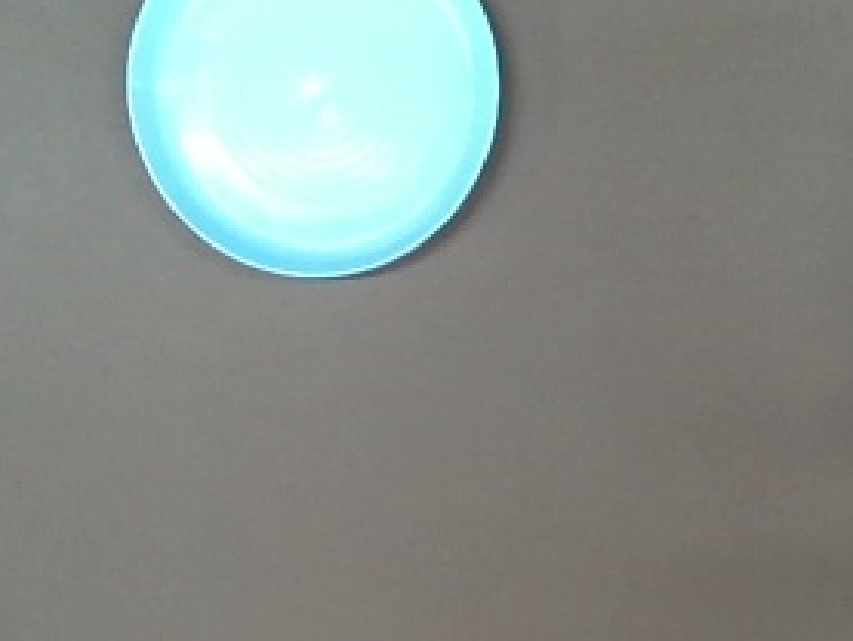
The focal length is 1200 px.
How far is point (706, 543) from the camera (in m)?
0.64
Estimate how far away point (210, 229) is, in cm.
60.5
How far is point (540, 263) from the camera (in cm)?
61.6
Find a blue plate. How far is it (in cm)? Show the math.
Pixel: (312, 72)
Edges: (127, 84), (497, 84)
Size in the image = 497 − 127 = 370 px
True size ≈ 18.4 cm
Depth = focal length × true size ÷ size in the image = 1200 × 18.4 ÷ 370 = 59.7 cm
